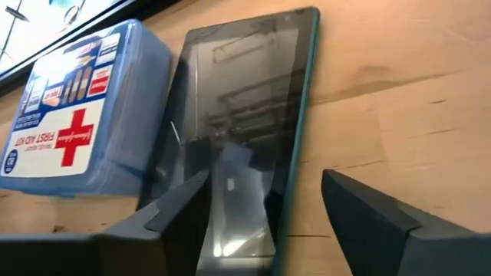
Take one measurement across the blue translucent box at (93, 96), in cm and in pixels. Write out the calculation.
Actual span ≈ 12.7 cm
Edges: (64, 196), (114, 26)
Span in pixels = √((114 - 64)² + (196 - 26)²) = 177 px
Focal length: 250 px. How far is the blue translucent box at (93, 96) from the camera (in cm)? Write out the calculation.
Depth = focal length × actual span / span in pixels = 250 × 12.7 / 177 = 17.9 cm
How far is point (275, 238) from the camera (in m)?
0.13
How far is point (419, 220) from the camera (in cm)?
6.3
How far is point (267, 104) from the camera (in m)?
0.15
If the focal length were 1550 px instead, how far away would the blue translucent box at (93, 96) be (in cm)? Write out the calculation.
Depth = focal length × actual span / span in pixels = 1550 × 12.7 / 177 = 111.2 cm
